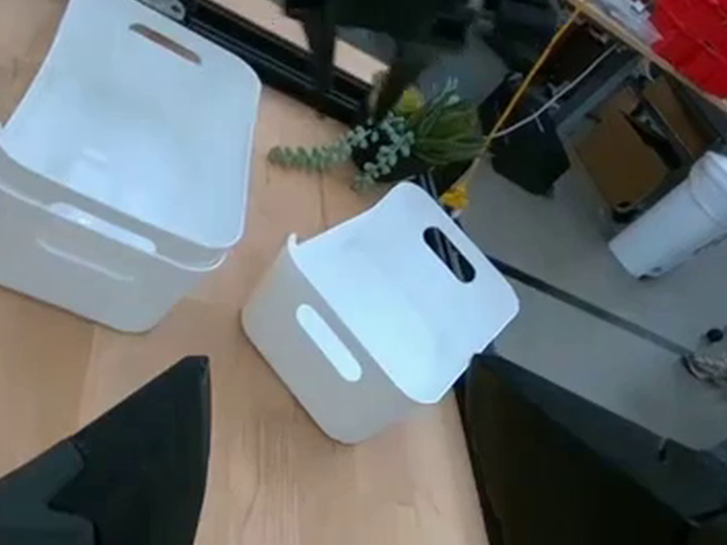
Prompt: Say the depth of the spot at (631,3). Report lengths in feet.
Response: 8.6

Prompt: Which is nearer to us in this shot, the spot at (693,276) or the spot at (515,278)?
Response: spot at (515,278)

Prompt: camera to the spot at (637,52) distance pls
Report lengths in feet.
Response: 8.4

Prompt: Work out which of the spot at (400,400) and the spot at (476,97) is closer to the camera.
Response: spot at (400,400)

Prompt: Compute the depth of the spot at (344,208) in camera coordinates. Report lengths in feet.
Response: 2.0

